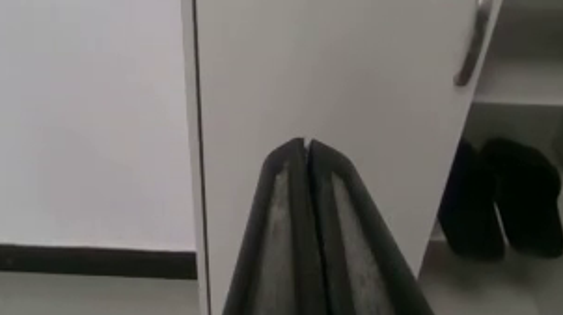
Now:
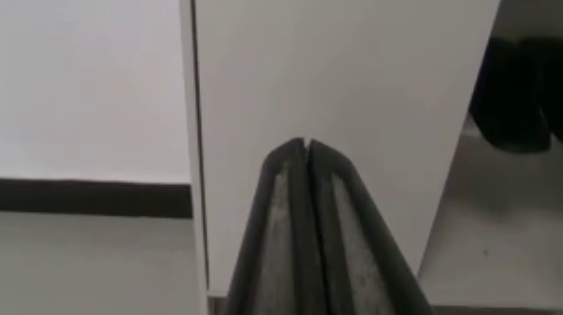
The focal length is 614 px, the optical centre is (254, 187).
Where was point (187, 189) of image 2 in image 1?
[192, 255]
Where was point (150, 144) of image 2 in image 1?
[159, 219]
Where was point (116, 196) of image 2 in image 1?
[128, 261]
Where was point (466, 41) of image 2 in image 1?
[427, 189]
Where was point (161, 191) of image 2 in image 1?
[168, 257]
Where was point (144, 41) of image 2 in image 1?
[155, 138]
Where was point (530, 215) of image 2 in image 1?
[496, 288]
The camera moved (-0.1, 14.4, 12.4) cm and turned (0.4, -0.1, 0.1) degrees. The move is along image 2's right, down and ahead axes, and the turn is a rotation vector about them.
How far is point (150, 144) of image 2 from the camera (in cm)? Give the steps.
Same point in image 1: (159, 219)
Lens distortion: small
Without the rotation = (159, 219) rotated by (-0.4, 0.1, -0.1) degrees = (160, 223)
Parallax in y = 223 - 144 = 79 px
Pixels from centre = 223 - 187 = 36 px
Depth = (focal length · move down - pixels from centre · move ahead) / parallax = (614 · 14.4 - 36 · 12.4) / 79 = (8841.6 - 446.4) / 79 = 8395.2 / 79 = 106.3 cm
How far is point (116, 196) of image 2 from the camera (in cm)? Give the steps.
Same point in image 1: (128, 261)
Lens distortion: small
Without the rotation = (128, 261) rotated by (-0.4, 0.1, -0.1) degrees = (129, 266)
Parallax in y = 266 - 196 = 70 px
Pixels from centre = 266 - 187 = 79 px
Depth = (focal length · move down - pixels from centre · move ahead) / parallax = (614 · 14.4 - 79 · 12.4) / 70 = (8841.6 - 979.6) / 70 = 7862 / 70 = 112.3 cm
